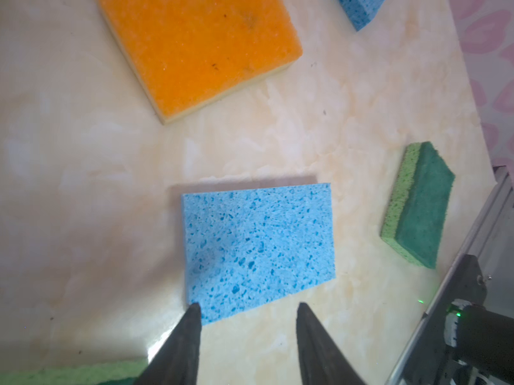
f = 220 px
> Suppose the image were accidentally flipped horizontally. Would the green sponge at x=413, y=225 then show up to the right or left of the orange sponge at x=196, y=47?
Left.
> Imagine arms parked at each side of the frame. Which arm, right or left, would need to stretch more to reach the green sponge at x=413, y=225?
Left.
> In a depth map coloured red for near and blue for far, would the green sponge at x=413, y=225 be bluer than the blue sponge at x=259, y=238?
Yes.
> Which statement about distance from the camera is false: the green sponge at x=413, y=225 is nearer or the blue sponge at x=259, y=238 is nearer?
The green sponge is nearer.
